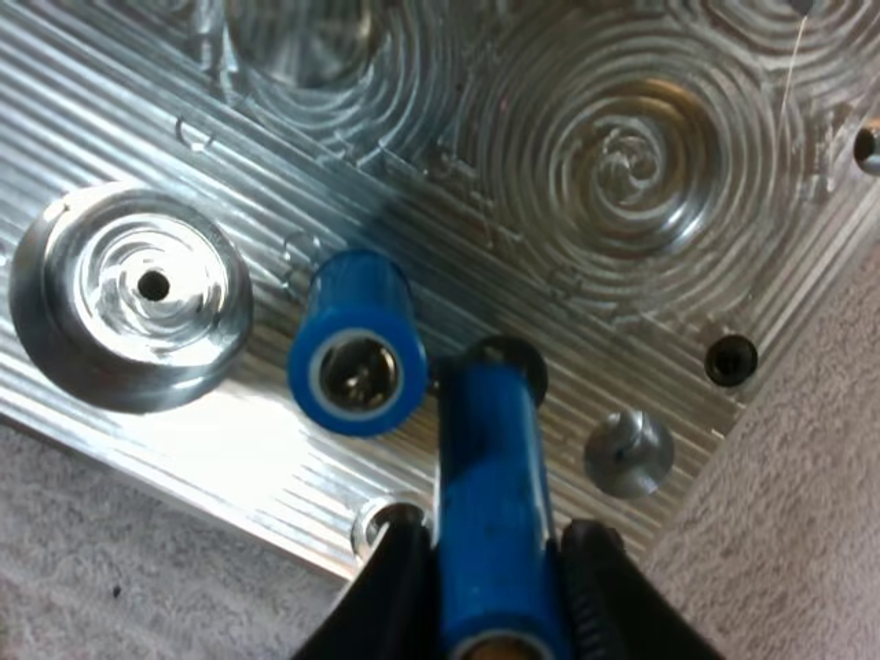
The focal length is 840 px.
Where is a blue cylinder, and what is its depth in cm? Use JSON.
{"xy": [497, 546], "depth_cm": 9.7}
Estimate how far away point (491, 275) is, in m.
0.153
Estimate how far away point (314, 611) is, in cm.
22.5
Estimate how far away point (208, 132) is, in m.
0.141
